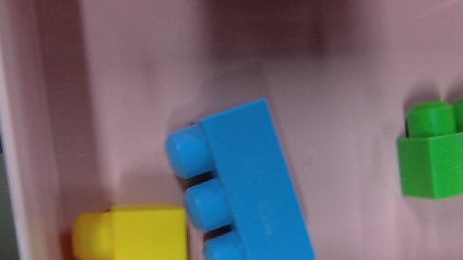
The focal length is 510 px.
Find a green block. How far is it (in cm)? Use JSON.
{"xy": [446, 162], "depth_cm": 30.0}
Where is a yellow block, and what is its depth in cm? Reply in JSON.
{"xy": [147, 235], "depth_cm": 26.3}
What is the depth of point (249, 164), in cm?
27.1
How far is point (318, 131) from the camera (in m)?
0.320
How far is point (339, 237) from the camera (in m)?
0.329
